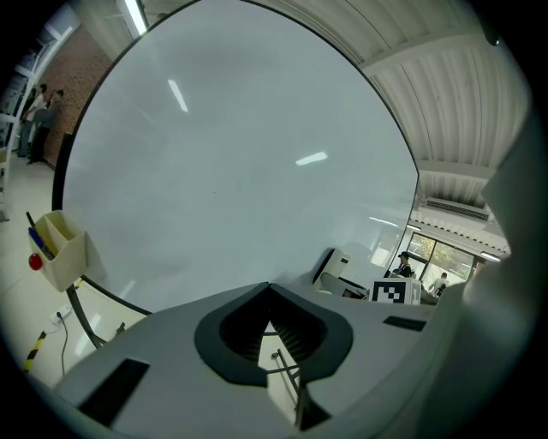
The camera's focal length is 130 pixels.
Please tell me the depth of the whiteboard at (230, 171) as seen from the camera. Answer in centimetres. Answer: 23.1 cm
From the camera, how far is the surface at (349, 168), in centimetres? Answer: 30.7 cm
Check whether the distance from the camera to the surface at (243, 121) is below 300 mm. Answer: yes
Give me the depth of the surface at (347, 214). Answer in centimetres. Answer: 33.7 cm
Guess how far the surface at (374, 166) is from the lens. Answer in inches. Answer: 13.3 in
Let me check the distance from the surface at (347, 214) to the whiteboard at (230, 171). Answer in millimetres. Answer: 320 mm
